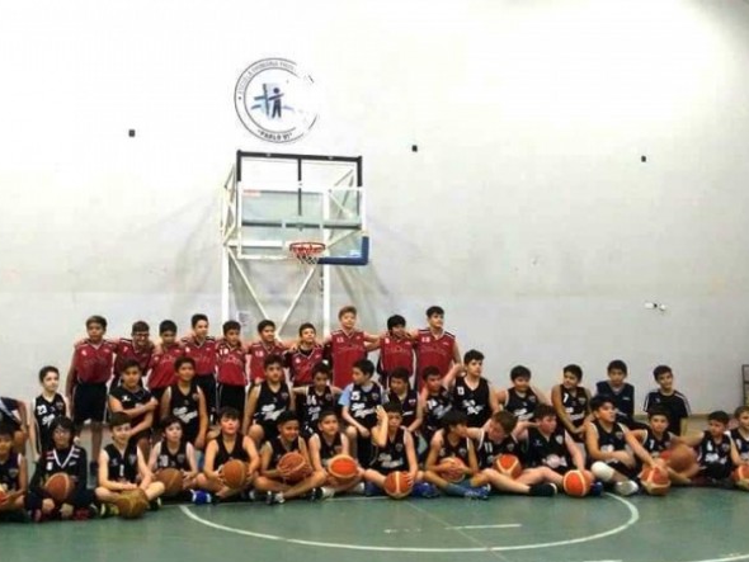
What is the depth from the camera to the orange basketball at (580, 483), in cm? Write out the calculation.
Edges: (562, 483), (595, 483)
Real size parallel to the image plane ≈ 25.1 cm
Size in the image = 595 − 562 = 33 px
Focal length ≈ 800 px
Depth = focal length × real size / size in the image = 800 × 25.1 / 33 = 608.5 cm
